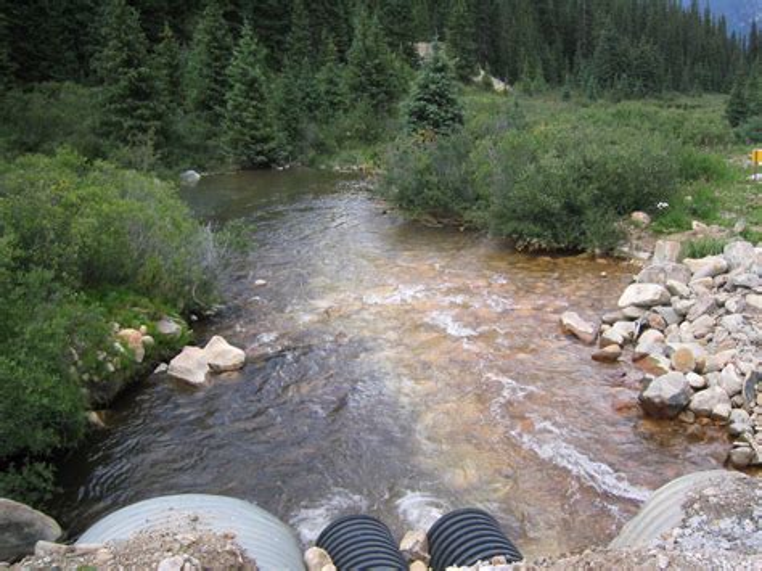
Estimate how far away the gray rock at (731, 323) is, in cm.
948.4
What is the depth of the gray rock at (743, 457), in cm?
718.4
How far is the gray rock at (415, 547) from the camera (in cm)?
570.3
